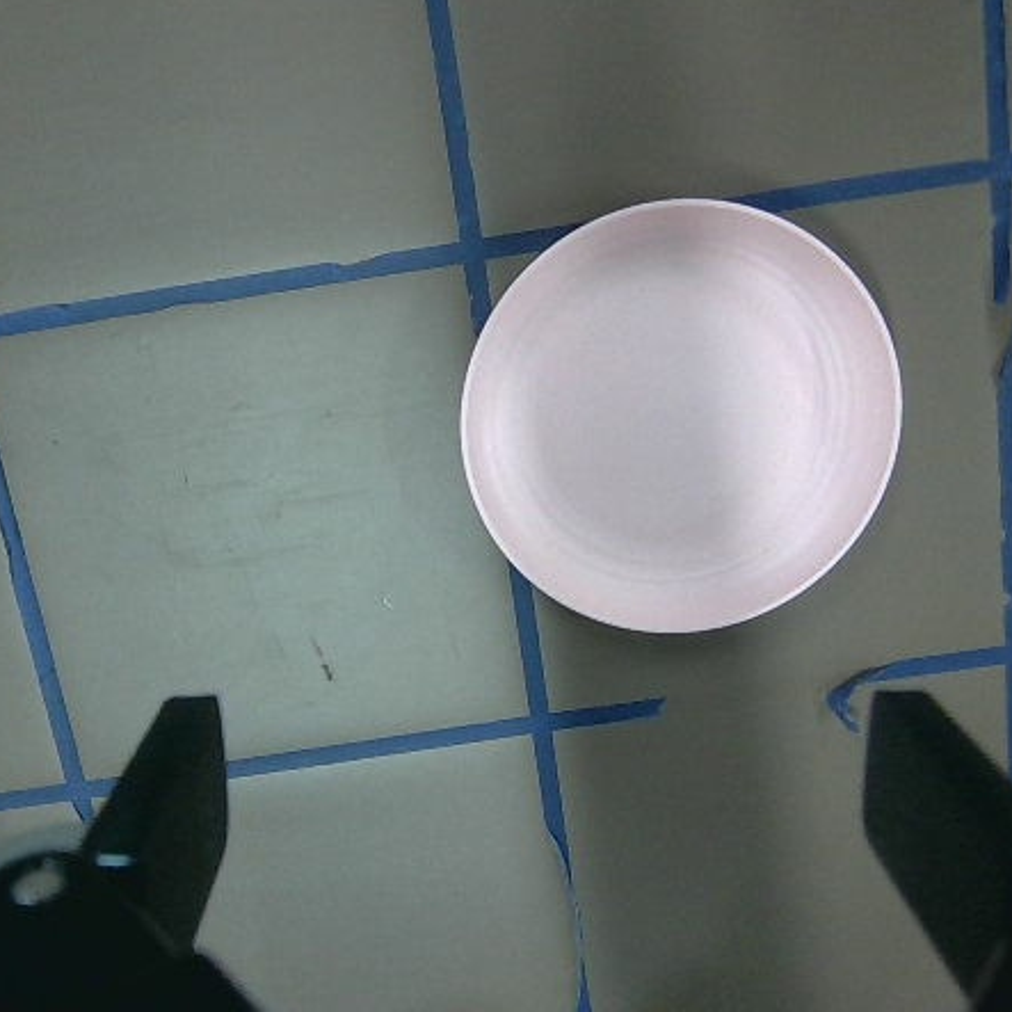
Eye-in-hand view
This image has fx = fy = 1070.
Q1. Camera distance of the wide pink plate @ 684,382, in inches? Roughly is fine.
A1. around 19 in

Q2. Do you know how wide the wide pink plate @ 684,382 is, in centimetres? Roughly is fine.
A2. around 19 cm

